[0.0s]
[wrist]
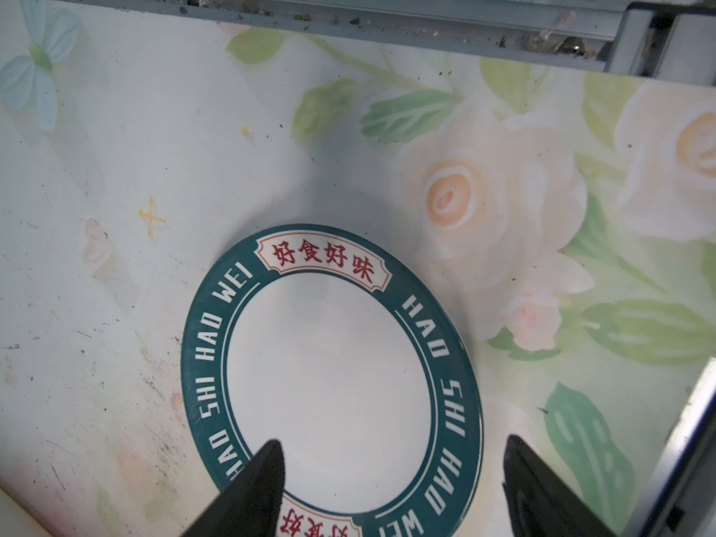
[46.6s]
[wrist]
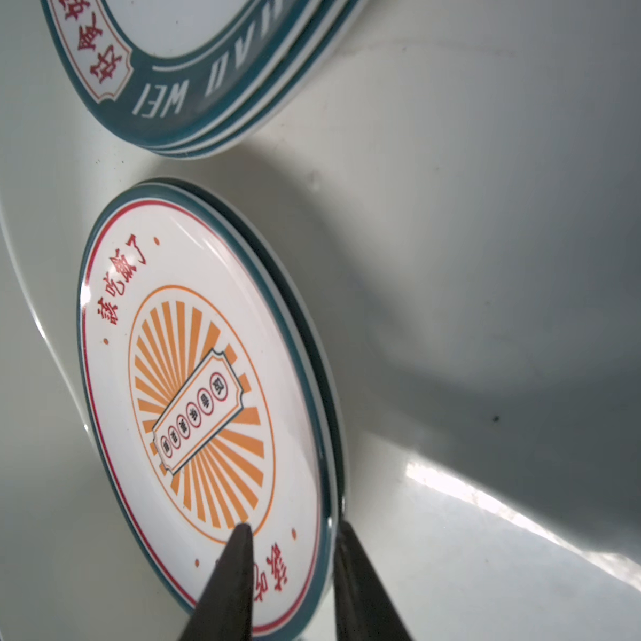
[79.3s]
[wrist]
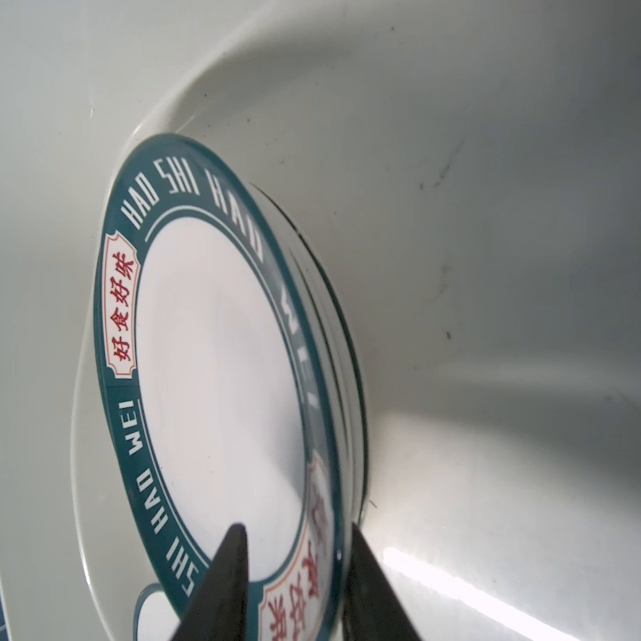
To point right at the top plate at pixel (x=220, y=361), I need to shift 2.5 centimetres left and 1.3 centimetres up.
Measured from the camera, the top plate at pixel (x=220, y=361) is 14.5 centimetres away.
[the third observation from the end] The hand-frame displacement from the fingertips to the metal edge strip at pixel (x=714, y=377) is 13.0 centimetres right, 0.2 centimetres up and 2.7 centimetres forward.
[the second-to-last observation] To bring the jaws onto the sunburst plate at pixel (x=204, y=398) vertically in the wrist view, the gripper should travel 0.3 centimetres up.
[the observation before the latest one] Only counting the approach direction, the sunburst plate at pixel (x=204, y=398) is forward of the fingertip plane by 5.3 centimetres.
